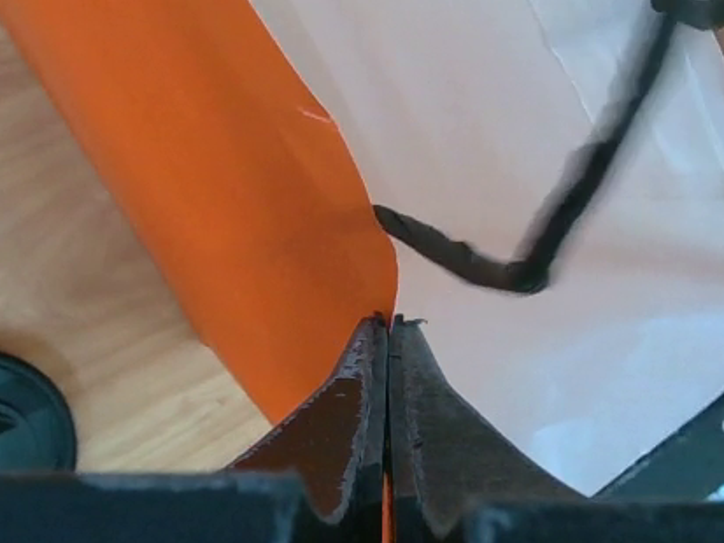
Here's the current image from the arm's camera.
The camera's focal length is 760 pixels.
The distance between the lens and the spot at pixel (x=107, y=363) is 14.7 inches.
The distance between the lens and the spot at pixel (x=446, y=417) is 3.7 inches.
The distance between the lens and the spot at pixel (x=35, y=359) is 14.2 inches.
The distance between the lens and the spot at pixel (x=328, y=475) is 3.0 inches.
